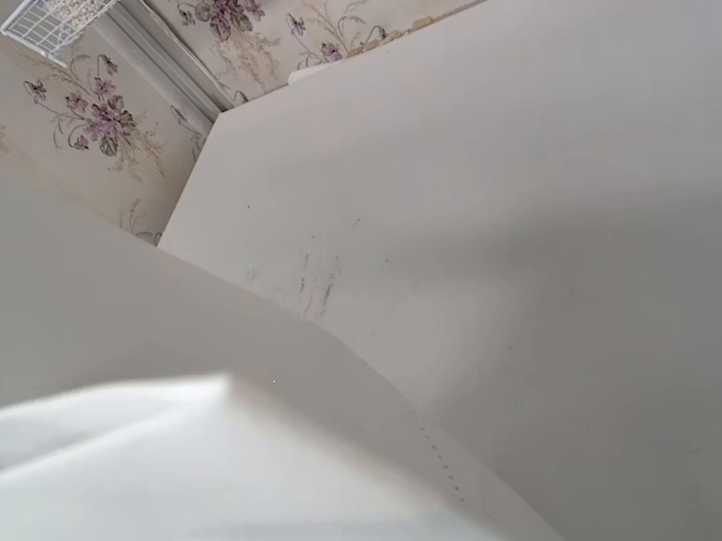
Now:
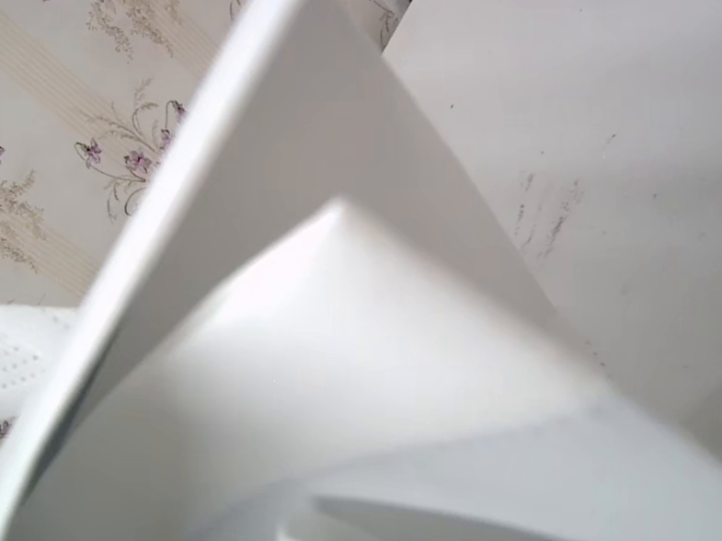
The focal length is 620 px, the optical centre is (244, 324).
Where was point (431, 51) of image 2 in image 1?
[232, 161]
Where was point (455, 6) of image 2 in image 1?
[248, 128]
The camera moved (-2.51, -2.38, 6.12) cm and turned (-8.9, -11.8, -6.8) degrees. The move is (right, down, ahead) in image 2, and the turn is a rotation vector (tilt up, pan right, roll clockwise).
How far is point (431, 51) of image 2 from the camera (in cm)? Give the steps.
In image 1: (232, 161)
Lens distortion: small, but non-square pixels can throw off triangulation
Estimated depth ~ 55.6 cm
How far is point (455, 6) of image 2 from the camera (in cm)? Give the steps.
In image 1: (248, 128)
Lens distortion: small, but non-square pixels can throw off triangulation
Estimated depth ~ 56.4 cm
